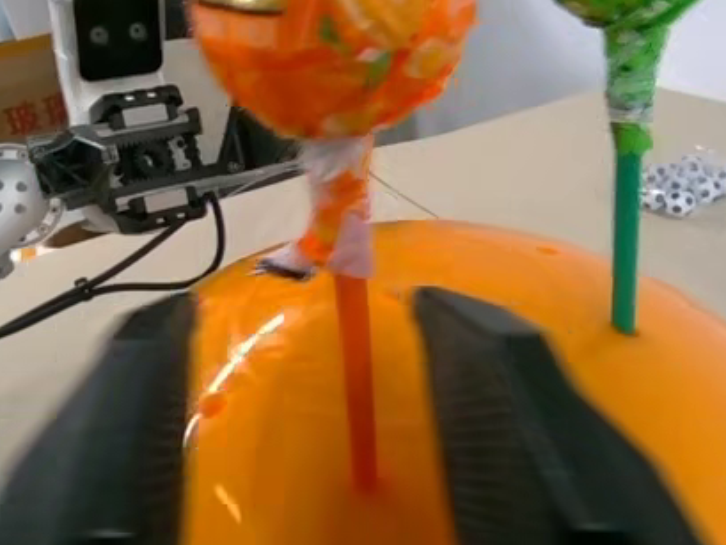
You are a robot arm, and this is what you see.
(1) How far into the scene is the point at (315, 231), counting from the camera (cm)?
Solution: Approx. 11.1 centimetres.
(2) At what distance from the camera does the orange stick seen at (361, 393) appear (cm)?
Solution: Approx. 12.6 centimetres.
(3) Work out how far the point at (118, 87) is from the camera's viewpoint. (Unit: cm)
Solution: Approx. 29.5 centimetres.
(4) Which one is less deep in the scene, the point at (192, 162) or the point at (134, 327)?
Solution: The point at (134, 327).
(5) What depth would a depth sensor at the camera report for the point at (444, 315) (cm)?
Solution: Approx. 9.8 centimetres.
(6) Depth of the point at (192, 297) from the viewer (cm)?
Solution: Approx. 10.3 centimetres.
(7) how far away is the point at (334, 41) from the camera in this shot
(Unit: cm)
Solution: Approx. 9.1 centimetres.
